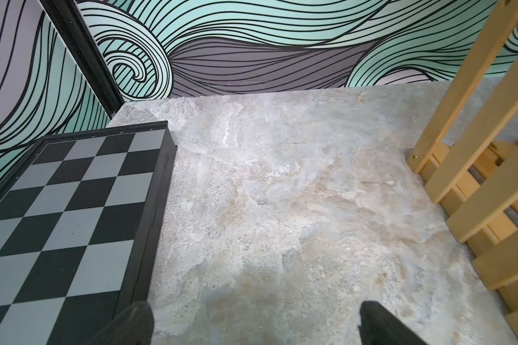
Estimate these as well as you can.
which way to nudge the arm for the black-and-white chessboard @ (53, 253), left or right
left
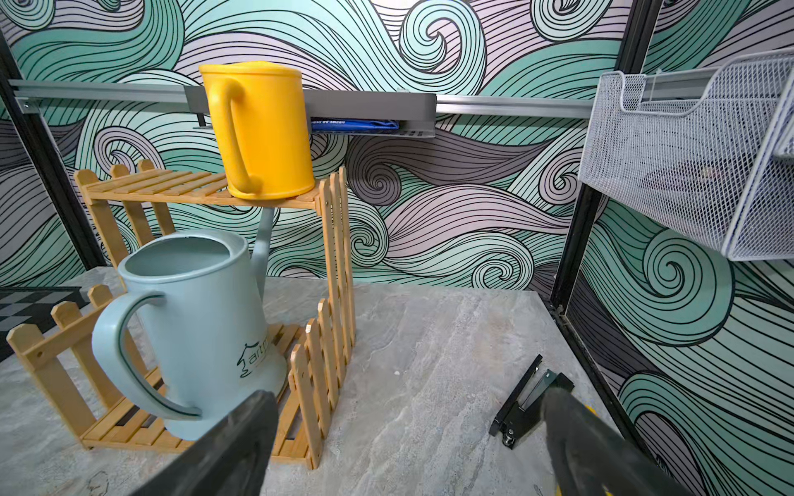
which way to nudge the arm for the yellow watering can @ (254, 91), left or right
left
